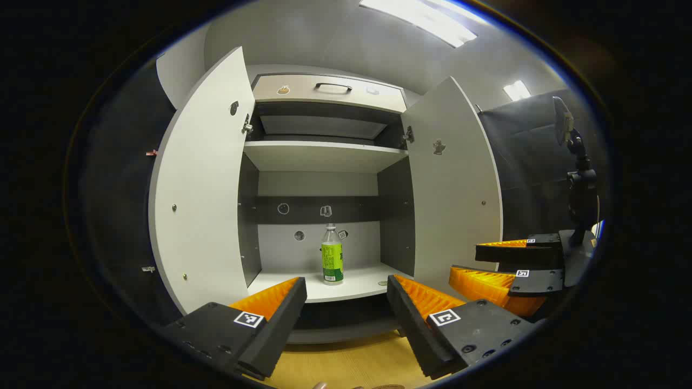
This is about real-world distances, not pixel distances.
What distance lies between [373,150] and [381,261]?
0.534m

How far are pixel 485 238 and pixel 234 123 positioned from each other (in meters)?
0.589

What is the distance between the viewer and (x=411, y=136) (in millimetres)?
477

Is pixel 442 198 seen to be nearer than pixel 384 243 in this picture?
Yes

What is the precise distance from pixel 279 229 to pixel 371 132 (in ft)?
1.951

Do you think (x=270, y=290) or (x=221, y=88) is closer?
(x=270, y=290)

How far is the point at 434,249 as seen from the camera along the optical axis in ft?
1.247

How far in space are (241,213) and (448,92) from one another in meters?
0.654

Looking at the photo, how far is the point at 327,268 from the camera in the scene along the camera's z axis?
1.618 ft

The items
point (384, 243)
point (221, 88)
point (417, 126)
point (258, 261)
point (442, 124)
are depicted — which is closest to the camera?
point (221, 88)

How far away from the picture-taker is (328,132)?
2.257 feet

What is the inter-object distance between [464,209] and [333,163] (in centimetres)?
45.3

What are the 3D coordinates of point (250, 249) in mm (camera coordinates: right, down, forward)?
(-293, 187, 455)

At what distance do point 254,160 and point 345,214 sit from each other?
421mm

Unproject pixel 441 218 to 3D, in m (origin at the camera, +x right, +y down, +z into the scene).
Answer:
(0.231, 0.060, 0.367)

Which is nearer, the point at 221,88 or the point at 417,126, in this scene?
the point at 221,88

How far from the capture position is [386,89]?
0.517m

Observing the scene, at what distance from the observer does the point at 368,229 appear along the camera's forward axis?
28.39 inches

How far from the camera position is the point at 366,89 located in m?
0.495

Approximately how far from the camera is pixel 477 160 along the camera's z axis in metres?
0.264

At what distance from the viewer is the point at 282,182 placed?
65.1cm

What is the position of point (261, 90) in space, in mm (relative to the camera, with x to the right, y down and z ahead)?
(-266, -382, 406)

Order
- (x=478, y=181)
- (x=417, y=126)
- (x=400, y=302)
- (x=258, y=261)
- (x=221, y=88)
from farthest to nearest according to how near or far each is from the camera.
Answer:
(x=258, y=261)
(x=417, y=126)
(x=478, y=181)
(x=221, y=88)
(x=400, y=302)
